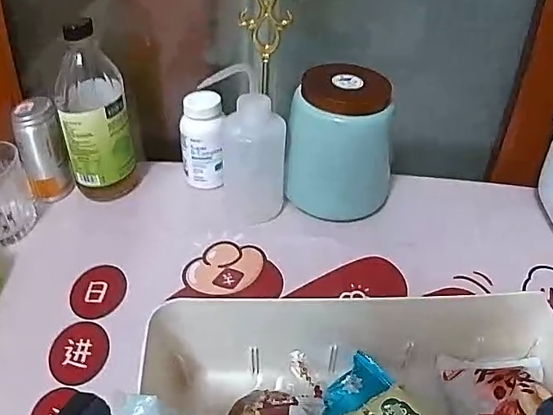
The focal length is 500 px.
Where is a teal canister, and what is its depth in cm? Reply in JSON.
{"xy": [341, 113], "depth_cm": 43.6}
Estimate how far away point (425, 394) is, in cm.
38.0
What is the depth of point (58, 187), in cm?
50.4
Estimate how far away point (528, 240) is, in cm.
52.1
